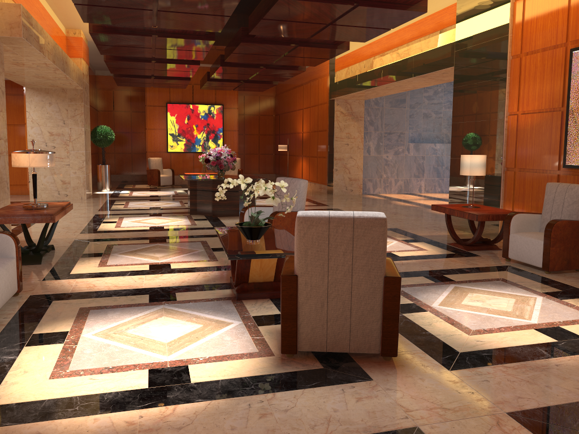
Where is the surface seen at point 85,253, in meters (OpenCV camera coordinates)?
(-2.56, 0.71, 6.29)

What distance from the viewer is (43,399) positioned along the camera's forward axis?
266cm

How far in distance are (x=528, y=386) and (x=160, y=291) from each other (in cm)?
315

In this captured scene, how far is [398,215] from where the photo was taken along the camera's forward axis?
1023 centimetres

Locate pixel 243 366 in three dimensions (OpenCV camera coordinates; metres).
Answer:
(-0.28, 1.04, 3.09)

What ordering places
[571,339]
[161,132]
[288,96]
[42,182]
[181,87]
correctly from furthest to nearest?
1. [288,96]
2. [161,132]
3. [181,87]
4. [42,182]
5. [571,339]

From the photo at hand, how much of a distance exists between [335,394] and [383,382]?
33 centimetres

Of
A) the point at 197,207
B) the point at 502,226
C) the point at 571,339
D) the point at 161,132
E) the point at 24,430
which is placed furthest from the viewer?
the point at 161,132

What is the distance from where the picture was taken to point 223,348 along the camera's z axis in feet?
11.0

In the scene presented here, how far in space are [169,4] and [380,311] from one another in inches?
216

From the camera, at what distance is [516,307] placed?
4294 millimetres

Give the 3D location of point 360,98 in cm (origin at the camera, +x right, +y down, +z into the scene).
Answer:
(199, -275, 1402)

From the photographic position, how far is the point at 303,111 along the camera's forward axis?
16.9 metres

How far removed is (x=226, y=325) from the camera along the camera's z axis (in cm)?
379

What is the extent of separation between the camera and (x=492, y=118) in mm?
7531

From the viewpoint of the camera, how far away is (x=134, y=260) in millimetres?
5938

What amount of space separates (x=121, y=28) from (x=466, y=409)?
8.24 m

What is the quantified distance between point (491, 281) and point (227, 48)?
7880 millimetres

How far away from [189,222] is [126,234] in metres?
1.50

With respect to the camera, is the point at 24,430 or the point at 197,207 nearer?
the point at 24,430

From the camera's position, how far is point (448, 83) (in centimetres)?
1552

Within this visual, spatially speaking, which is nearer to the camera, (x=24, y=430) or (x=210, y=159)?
(x=24, y=430)

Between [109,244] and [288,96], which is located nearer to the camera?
[109,244]
